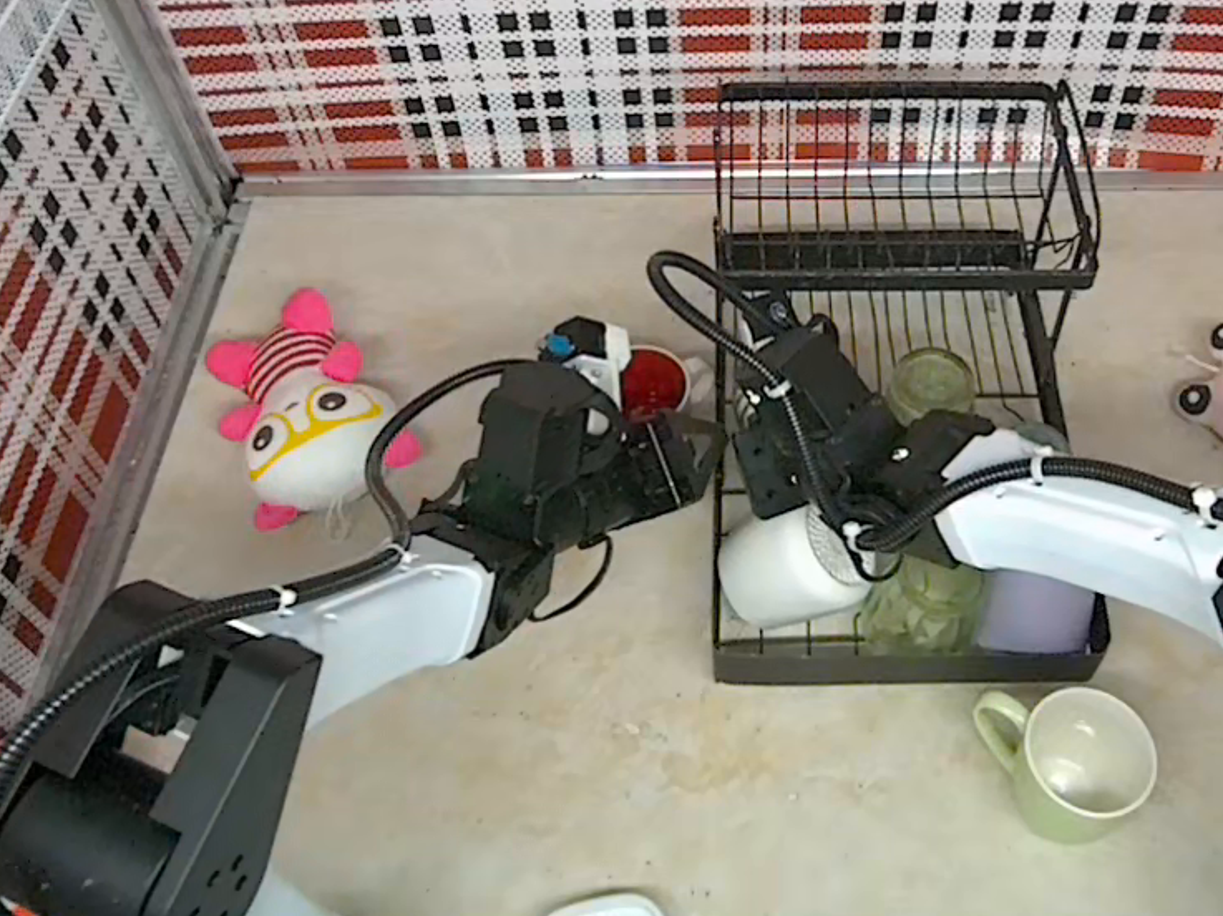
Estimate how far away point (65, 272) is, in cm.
101.8
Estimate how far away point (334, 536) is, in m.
0.977
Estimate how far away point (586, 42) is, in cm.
116.7
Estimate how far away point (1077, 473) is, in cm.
60.8
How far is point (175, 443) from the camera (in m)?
1.044
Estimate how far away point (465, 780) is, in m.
0.864
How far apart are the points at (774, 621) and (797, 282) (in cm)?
26.2
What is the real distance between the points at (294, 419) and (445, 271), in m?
0.246
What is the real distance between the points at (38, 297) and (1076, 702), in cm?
84.6
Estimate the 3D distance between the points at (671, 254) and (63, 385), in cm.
58.9
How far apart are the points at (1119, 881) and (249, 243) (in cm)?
95.3
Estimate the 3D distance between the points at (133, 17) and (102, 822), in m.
0.830
